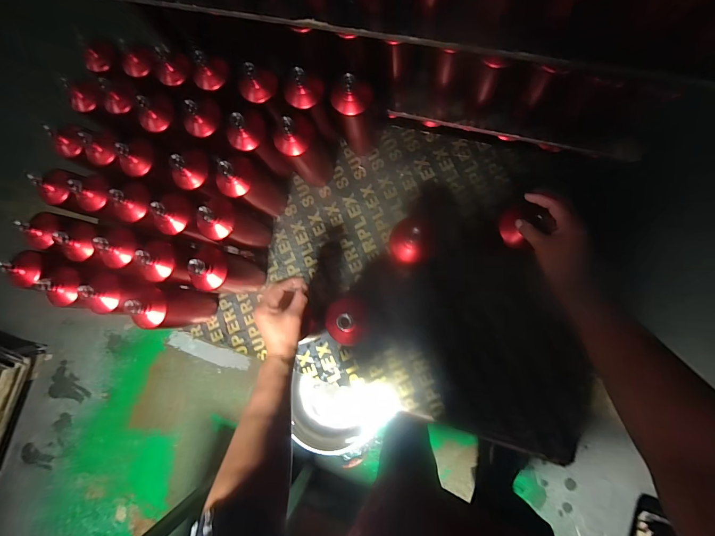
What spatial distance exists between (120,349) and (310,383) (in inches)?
34.00

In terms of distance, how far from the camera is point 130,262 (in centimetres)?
61.3

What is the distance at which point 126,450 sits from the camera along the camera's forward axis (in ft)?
4.10

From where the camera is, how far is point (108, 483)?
1230 millimetres

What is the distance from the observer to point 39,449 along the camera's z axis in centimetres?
127.5

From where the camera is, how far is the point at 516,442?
645mm

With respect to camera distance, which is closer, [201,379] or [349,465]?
[349,465]

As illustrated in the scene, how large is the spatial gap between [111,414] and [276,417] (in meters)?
1.31

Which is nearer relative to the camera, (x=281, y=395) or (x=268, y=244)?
(x=281, y=395)

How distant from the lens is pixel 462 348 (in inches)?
27.56

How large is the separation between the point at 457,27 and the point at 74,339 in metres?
1.74

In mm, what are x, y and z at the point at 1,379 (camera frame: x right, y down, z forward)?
(-1313, 414, 1168)

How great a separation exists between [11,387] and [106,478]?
498 millimetres

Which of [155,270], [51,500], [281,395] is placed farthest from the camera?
[51,500]

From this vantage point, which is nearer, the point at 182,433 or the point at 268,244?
the point at 268,244

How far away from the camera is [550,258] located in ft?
1.39

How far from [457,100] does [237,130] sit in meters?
0.46

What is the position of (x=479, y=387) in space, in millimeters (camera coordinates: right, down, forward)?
(263, 258, 684)

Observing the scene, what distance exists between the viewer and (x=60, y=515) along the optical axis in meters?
1.23

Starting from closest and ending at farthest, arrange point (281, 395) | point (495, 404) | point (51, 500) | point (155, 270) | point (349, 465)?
point (281, 395) < point (155, 270) < point (495, 404) < point (349, 465) < point (51, 500)

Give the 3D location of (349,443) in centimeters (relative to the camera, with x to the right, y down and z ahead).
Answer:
(-2.7, 58.1, 104.8)

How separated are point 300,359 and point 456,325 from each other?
356 millimetres

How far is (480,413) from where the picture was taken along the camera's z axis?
67.3cm
